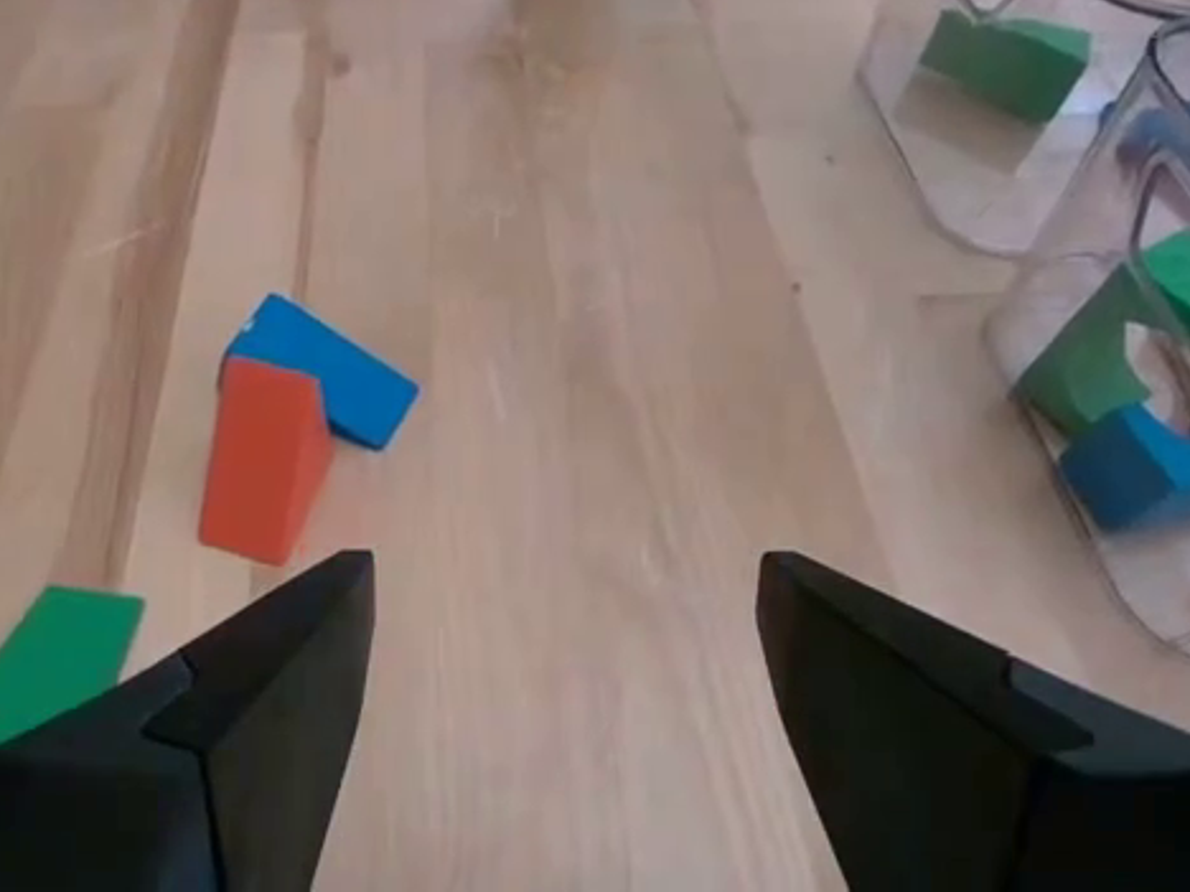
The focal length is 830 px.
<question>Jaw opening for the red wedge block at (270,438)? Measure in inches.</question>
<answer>1.3 inches</answer>
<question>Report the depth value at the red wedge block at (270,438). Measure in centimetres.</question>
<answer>24.1 centimetres</answer>
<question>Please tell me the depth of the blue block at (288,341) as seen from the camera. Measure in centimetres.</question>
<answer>26.5 centimetres</answer>
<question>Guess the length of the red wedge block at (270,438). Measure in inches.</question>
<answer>2.3 inches</answer>
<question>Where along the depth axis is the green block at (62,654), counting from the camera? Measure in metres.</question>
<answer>0.224 metres</answer>
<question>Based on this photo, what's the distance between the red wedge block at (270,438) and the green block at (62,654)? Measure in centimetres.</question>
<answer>8.1 centimetres</answer>
